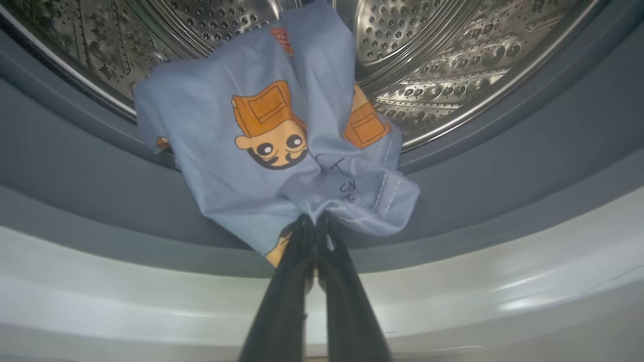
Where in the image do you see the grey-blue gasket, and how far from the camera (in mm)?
[503, 166], 121 mm

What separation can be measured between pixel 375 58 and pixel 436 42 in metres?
0.086

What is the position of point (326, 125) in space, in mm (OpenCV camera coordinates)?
(4, -27, 139)

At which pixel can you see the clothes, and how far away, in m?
[261,151], 0.136 m

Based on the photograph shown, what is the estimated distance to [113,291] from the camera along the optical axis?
0.146 m

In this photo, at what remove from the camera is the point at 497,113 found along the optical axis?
141mm

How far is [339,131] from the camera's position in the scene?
0.469 ft

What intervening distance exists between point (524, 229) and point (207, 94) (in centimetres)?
16.9

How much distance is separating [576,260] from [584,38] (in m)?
0.113

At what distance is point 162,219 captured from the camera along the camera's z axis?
0.121 meters

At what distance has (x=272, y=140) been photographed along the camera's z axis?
5.43 inches

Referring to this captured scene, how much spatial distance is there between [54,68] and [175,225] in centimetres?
11.5

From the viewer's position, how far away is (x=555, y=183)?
99 millimetres

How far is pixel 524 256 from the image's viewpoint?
13.2 cm

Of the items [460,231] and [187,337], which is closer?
[460,231]

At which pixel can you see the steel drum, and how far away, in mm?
(427, 50), 348 mm

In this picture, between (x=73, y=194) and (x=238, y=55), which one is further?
(x=238, y=55)

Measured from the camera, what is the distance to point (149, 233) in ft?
0.369

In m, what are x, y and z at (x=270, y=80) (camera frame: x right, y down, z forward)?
(-0.028, -0.056, 0.148)
